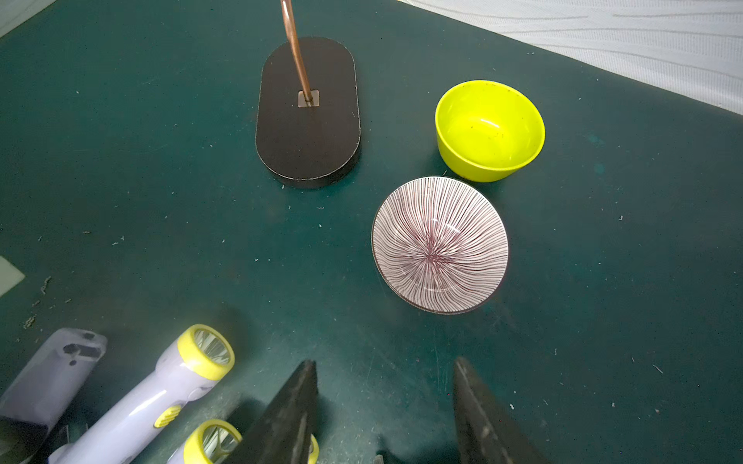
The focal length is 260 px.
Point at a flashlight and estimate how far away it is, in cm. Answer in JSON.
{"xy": [197, 360], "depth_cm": 19.7}
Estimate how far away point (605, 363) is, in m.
0.241
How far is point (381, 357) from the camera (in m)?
0.237
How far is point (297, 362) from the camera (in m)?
0.234
